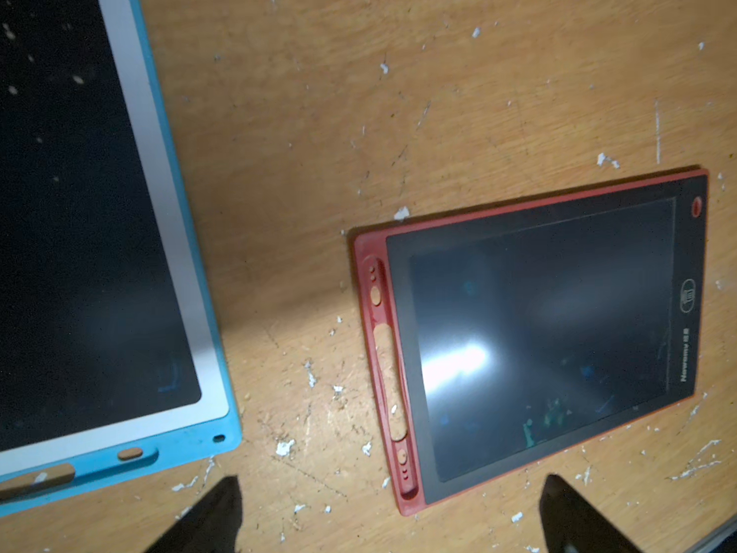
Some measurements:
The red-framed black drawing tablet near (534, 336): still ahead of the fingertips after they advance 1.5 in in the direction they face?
yes
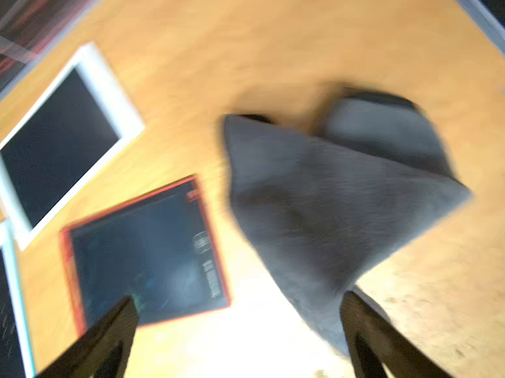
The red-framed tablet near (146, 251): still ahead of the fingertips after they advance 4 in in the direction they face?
yes
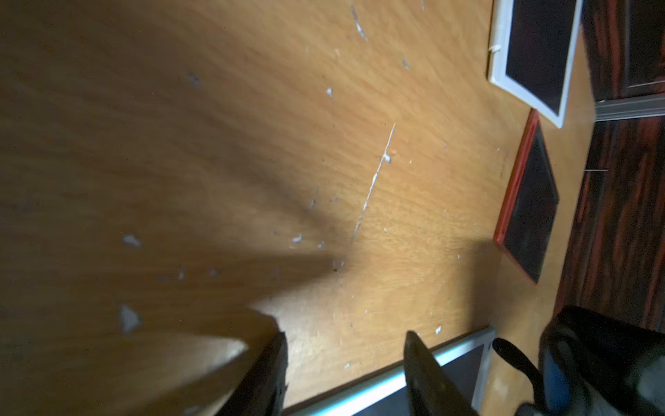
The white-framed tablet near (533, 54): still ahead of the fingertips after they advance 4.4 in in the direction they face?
yes
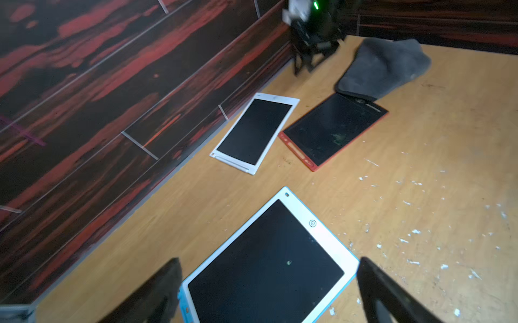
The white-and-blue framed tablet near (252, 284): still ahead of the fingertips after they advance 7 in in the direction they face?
no
